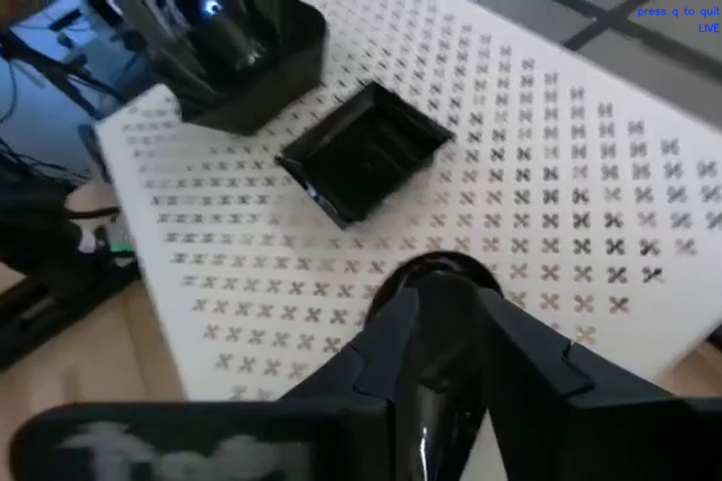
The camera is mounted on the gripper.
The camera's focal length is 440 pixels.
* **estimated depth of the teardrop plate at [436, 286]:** 6 in
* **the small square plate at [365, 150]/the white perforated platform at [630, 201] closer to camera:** the white perforated platform
